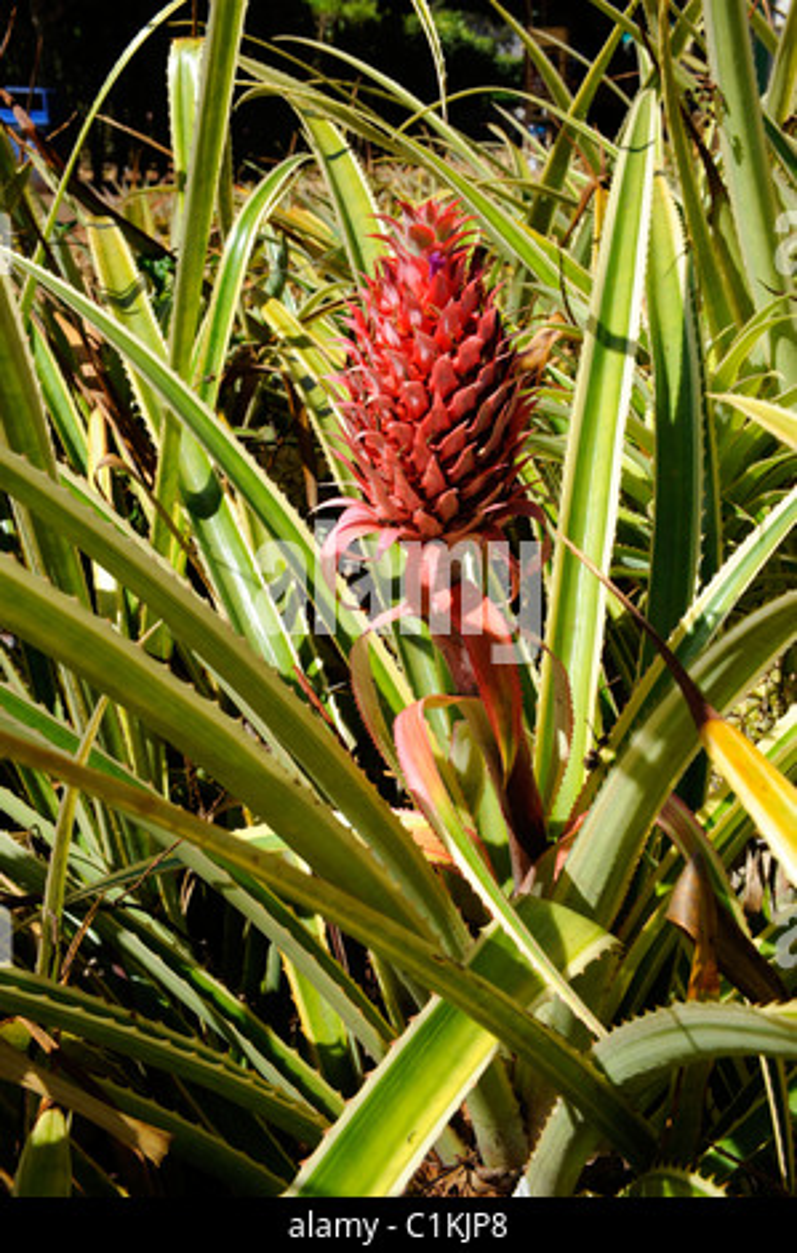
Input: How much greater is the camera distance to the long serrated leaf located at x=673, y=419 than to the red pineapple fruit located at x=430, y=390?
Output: roughly 15.0 centimeters
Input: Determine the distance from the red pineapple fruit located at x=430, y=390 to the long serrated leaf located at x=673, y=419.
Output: roughly 19.4 centimeters
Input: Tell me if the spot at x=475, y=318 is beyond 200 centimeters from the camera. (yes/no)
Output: no
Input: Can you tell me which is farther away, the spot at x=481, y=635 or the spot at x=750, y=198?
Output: the spot at x=750, y=198
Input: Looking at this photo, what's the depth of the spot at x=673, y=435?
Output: roughly 83.8 centimeters
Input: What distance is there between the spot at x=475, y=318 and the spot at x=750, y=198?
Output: roughly 43.1 centimeters
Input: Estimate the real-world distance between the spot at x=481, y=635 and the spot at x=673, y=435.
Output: roughly 18.9 centimeters
